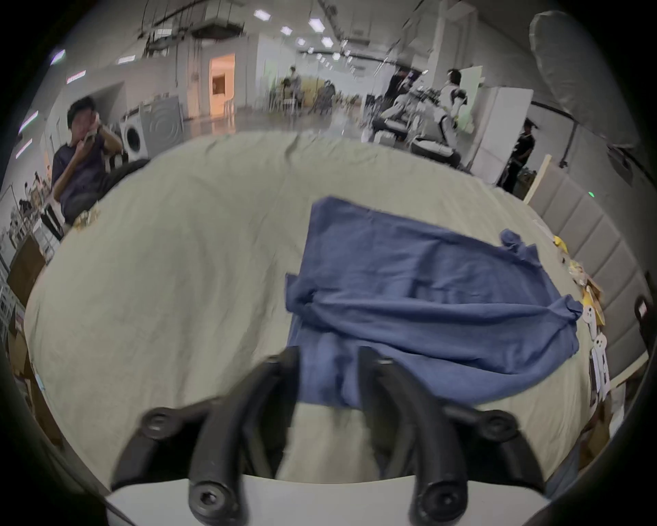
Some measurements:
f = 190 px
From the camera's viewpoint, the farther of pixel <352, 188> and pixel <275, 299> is pixel <352, 188>.
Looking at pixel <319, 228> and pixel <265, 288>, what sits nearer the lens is pixel <265, 288>.
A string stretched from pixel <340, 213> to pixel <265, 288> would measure 15.6 cm.
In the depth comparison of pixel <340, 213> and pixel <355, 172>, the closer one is pixel <340, 213>.
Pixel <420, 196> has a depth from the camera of 39.4 cm.
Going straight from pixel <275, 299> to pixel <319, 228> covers 11.8 cm.
